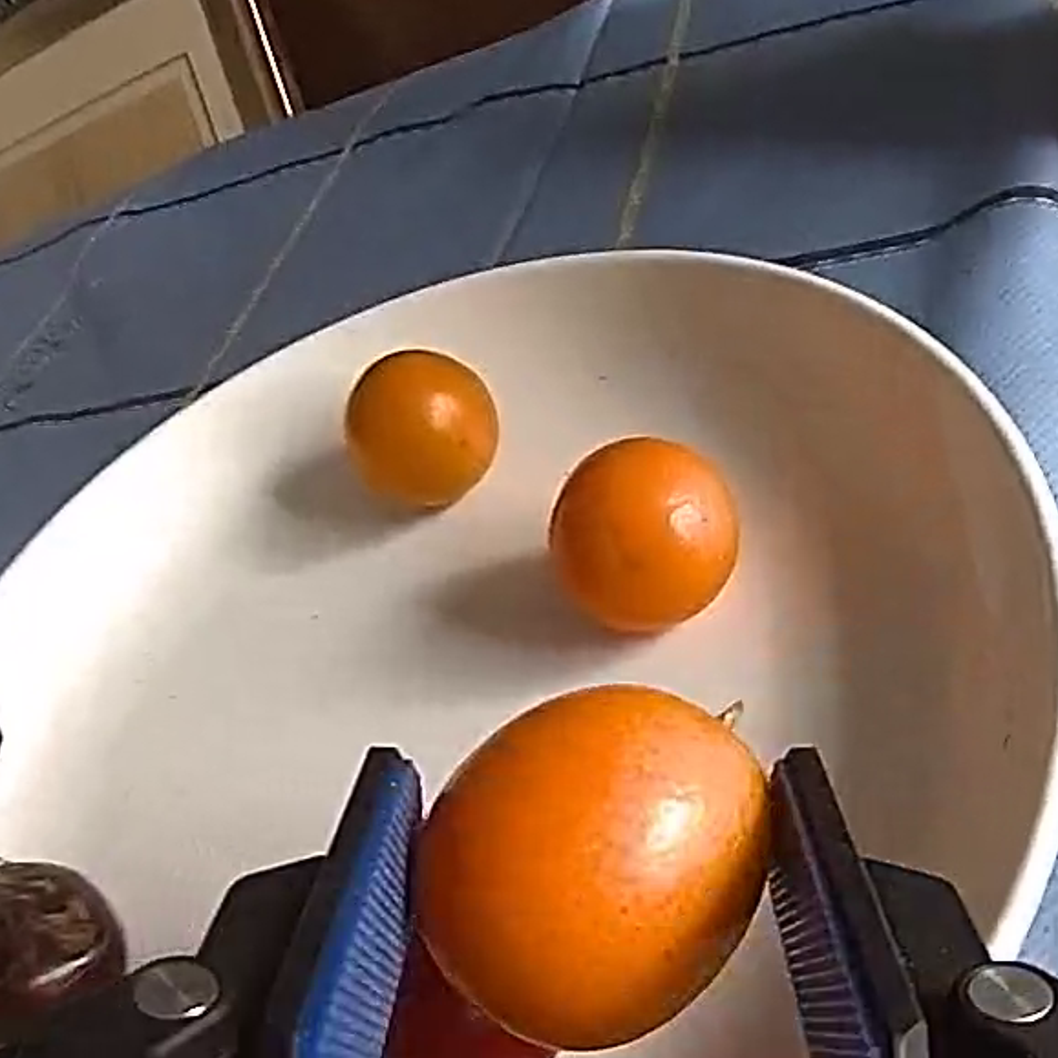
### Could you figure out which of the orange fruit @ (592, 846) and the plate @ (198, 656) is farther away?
The plate is the more distant one.

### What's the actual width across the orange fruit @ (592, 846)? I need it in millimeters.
Something like 34 mm.

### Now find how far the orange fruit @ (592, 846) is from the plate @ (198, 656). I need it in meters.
~0.19 m

